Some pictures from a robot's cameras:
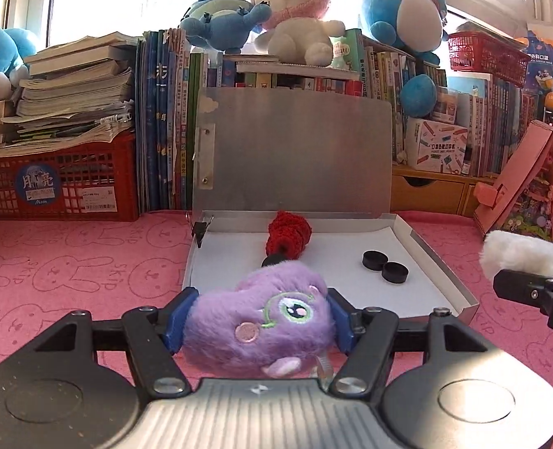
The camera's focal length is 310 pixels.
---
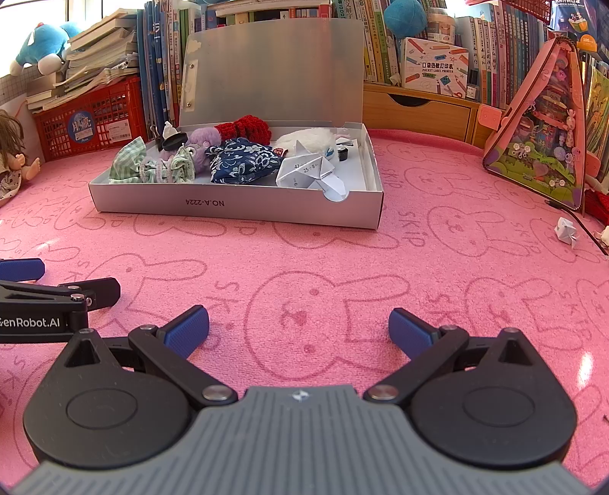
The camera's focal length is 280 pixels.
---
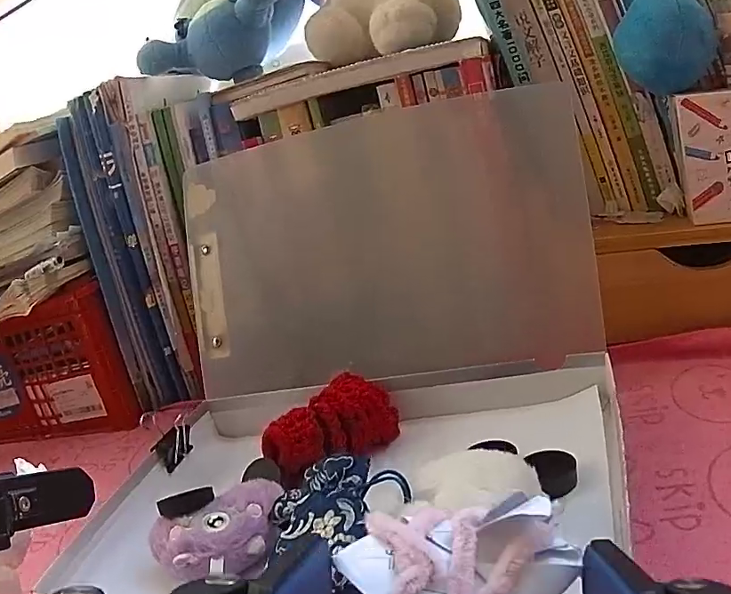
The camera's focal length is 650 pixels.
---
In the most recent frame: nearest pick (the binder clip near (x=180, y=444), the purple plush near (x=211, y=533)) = The purple plush.
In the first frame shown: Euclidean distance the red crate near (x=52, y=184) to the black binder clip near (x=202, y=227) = 291 millimeters.
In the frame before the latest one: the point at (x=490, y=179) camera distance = 334 millimeters.
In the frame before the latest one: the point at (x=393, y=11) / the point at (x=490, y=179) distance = 318 millimeters.
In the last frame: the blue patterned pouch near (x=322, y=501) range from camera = 299 millimeters.
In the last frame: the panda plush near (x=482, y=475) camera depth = 289 millimeters.
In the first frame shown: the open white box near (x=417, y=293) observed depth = 331 millimeters.
